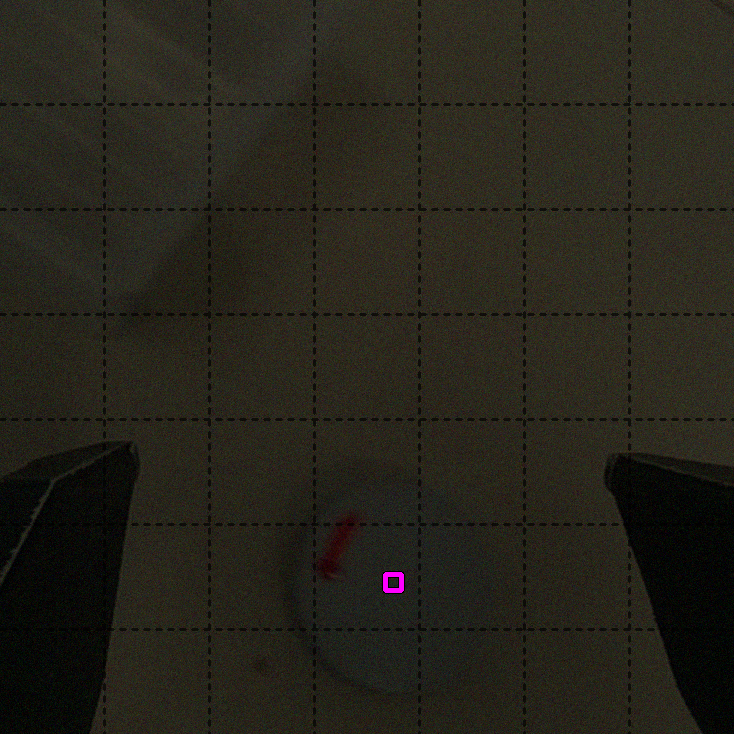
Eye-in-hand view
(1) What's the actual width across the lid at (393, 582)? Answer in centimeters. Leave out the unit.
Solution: 4.7
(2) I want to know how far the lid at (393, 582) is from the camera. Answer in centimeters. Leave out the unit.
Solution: 17.2
